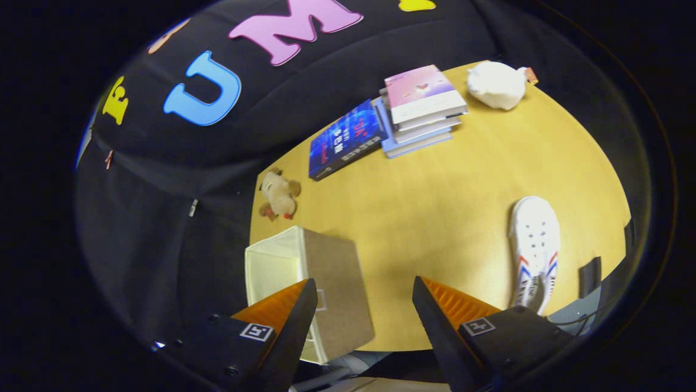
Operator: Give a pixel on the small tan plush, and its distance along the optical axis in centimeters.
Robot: <279, 195>, 60.1 centimetres
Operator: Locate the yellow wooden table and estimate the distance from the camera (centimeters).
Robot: <449, 202>, 33.4 centimetres
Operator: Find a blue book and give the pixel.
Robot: <347, 139>
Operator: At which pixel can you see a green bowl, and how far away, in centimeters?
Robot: I don't see the green bowl anywhere in the frame.
